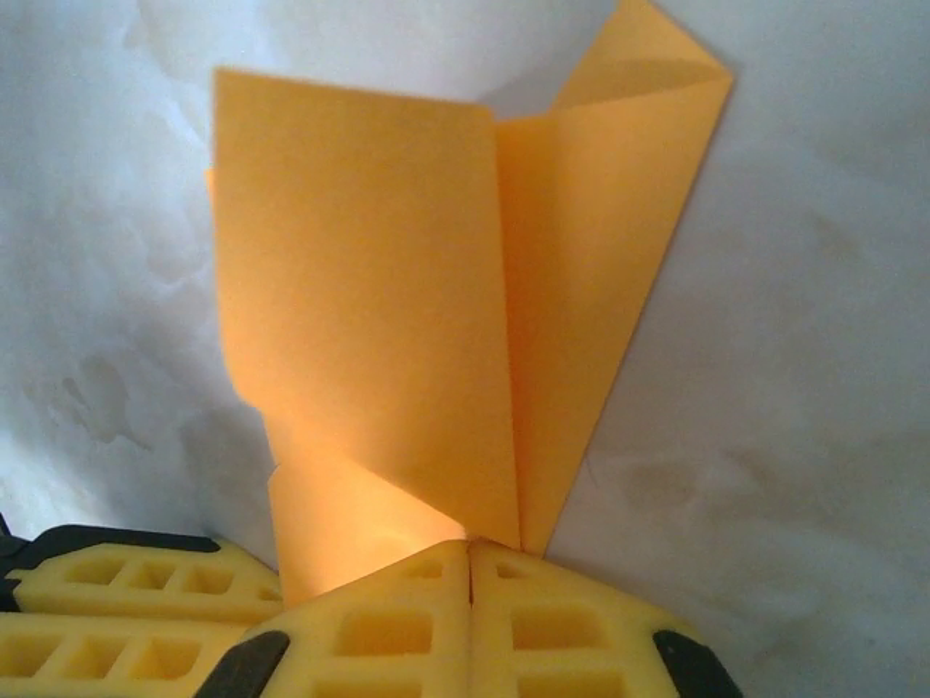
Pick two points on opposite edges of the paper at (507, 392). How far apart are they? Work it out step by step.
Physical size ≈ 6.2 cm
Edge pixels: (457, 104), (536, 553)
Size in pixels = √((536 − 457)² + (553 − 104)²) = 456 px
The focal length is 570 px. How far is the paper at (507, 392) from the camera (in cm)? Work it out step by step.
Depth = focal length × physical size ÷ size in pixels = 570 × 6.2 ÷ 456 = 7.8 cm
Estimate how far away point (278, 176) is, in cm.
7.5
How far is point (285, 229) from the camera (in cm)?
7.8
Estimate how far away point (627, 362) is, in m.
0.068
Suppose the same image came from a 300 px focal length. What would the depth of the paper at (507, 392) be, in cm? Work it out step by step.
Depth = focal length × physical size ÷ size in pixels = 300 × 6.2 ÷ 456 = 4.1 cm
